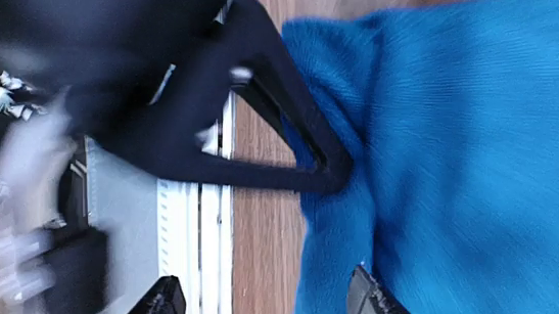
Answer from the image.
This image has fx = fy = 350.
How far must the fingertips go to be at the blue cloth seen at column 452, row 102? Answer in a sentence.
Right now, the blue cloth seen at column 452, row 102 is 0.092 meters from the gripper tips.
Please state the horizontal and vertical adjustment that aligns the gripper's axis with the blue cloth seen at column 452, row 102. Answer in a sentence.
The gripper should go 0.069 meters to the right and 0.043 meters up.
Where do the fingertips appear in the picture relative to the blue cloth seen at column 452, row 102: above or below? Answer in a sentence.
The fingertips appear below the blue cloth seen at column 452, row 102 in the picture.
